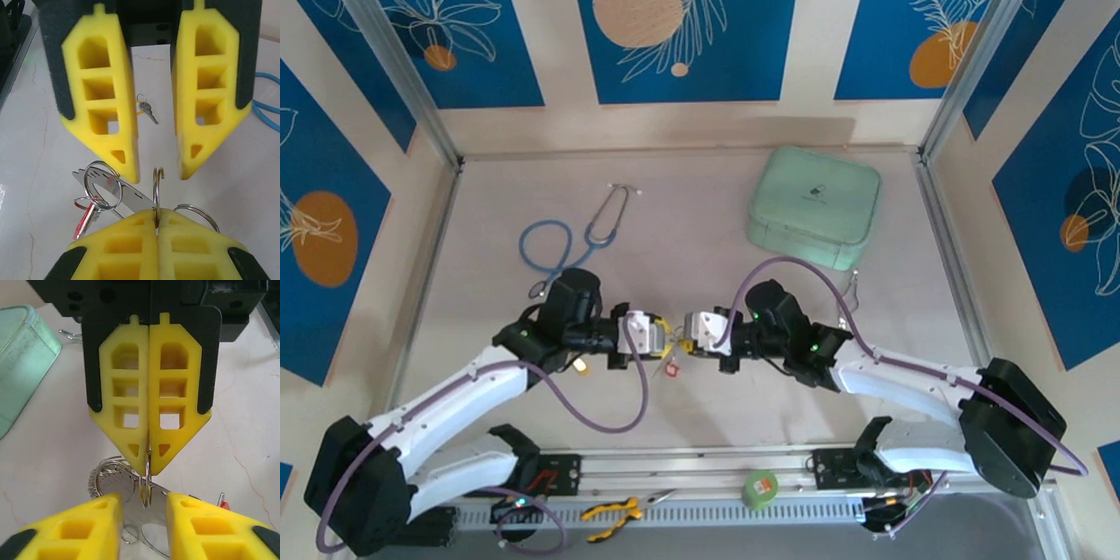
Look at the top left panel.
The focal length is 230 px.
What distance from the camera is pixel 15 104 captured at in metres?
0.293

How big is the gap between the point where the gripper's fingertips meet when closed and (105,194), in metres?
0.164

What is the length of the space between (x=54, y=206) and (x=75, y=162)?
2.08 inches

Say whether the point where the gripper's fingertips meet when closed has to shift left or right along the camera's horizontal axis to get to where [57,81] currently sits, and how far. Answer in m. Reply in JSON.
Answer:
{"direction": "left", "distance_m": 0.036}

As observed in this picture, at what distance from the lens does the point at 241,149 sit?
335 mm

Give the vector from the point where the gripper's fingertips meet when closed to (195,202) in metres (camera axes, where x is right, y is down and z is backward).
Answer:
(0.059, 0.041, -0.175)

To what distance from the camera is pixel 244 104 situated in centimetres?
8.1

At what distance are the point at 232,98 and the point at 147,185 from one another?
0.201m

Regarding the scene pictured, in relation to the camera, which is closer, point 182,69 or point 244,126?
point 182,69

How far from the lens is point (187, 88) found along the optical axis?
0.079 m

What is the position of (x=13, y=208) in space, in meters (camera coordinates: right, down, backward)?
(-0.120, 0.066, -0.223)

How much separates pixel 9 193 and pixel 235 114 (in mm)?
229

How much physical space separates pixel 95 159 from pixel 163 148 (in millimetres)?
90

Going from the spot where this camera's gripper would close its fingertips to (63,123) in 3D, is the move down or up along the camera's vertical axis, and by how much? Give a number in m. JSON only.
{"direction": "up", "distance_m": 0.040}

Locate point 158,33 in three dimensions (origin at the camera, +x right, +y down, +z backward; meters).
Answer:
(0.010, -0.055, -0.118)

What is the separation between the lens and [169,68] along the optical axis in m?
0.415

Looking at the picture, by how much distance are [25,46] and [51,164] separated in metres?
0.213

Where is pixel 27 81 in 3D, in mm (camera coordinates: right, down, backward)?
(-153, -80, -320)

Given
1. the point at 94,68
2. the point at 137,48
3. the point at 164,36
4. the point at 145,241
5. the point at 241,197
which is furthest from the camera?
the point at 137,48

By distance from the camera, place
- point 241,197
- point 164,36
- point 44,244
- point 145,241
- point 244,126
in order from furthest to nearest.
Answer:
point 244,126 > point 241,197 > point 44,244 > point 164,36 > point 145,241

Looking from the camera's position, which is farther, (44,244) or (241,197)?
(241,197)

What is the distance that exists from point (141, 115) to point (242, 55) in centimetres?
25.6

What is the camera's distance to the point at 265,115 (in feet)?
1.309

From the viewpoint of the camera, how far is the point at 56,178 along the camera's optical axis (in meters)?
0.250

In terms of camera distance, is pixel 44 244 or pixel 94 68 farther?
pixel 44 244

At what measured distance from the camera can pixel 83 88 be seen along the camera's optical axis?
0.081 meters

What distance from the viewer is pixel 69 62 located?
7.9 centimetres
